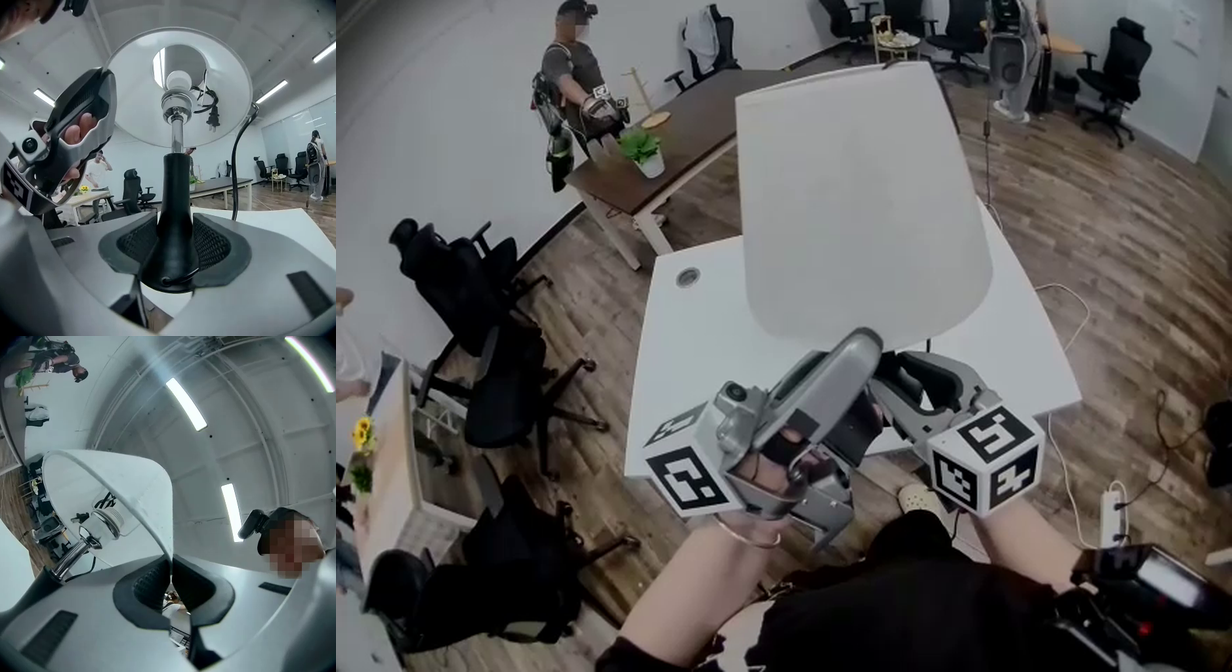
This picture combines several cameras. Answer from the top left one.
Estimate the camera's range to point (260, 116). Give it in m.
2.845 m.
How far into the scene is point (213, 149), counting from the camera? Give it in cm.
325.8 cm.
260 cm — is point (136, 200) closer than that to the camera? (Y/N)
Y.
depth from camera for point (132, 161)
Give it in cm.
317.0 cm.
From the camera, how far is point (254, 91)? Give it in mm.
2272 mm.
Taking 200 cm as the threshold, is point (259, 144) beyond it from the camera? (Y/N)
Y.
